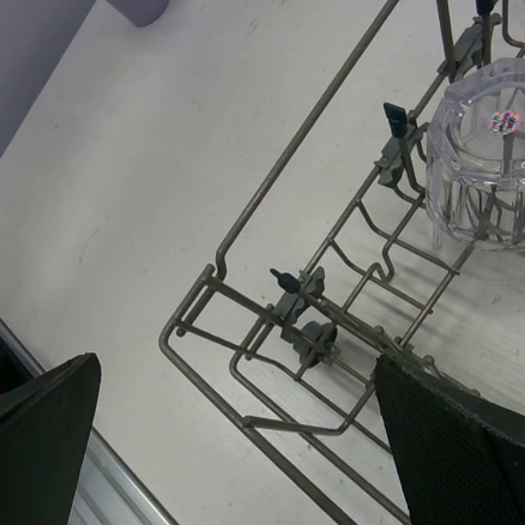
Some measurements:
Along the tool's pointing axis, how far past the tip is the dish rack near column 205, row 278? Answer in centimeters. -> 6.3 cm more.
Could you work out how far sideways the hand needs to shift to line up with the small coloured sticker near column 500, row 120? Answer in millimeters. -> Should be 116 mm right.
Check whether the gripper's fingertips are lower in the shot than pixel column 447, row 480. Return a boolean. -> False.
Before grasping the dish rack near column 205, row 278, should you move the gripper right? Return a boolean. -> false
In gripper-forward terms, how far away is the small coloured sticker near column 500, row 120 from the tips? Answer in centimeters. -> About 10.8 cm along the axis.
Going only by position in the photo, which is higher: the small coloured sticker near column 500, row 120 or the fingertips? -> In the photo, the small coloured sticker near column 500, row 120 appears higher than the fingertips.
